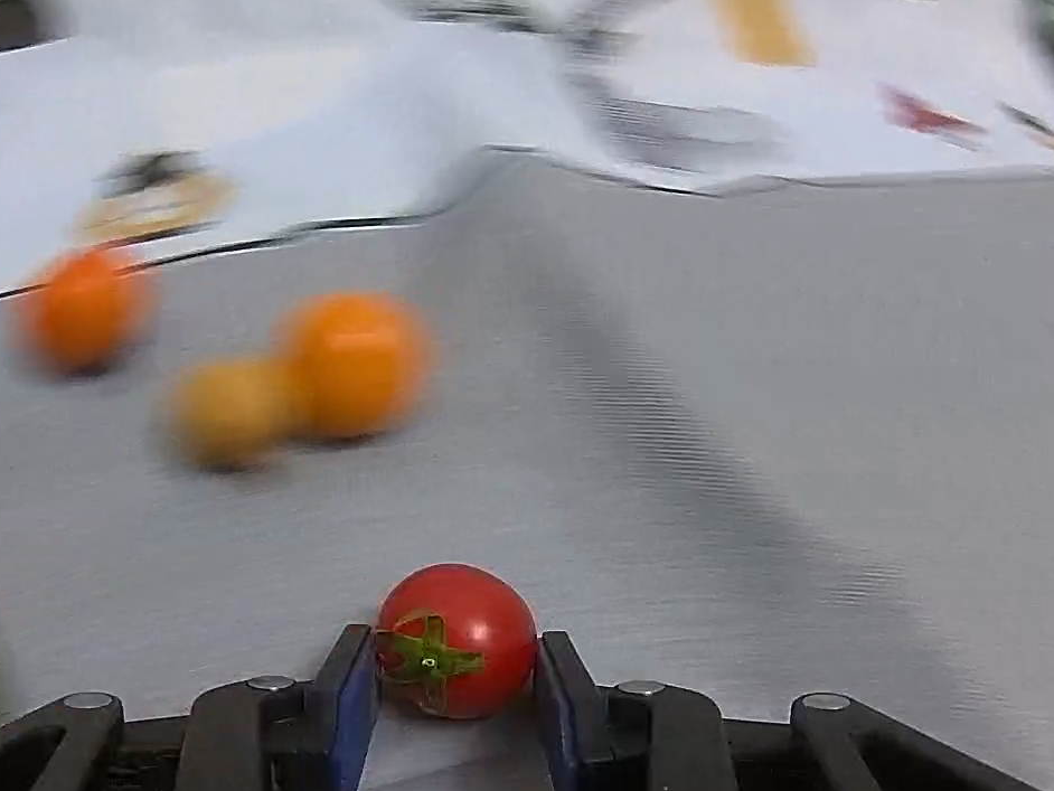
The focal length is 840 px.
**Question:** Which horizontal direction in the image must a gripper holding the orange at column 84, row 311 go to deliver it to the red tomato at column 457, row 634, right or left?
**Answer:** Right.

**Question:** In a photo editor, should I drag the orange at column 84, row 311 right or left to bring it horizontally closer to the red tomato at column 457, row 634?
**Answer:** Right.

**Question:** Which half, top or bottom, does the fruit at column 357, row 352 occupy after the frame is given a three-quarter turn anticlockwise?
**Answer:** Top.

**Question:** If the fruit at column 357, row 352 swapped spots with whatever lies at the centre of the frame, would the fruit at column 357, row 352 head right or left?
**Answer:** Right.

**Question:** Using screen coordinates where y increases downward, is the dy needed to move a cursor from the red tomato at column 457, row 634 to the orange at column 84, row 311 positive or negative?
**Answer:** Negative.

